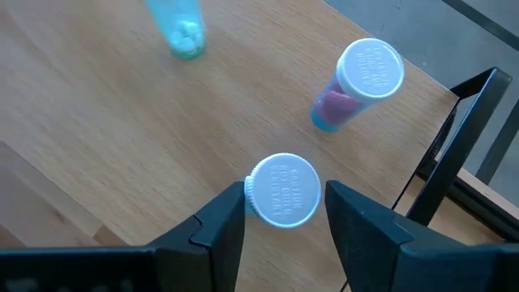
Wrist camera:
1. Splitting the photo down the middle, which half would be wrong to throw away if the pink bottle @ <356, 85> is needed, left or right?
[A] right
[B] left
[A]
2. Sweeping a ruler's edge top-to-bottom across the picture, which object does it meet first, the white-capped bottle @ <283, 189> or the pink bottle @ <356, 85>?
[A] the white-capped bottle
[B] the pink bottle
[B]
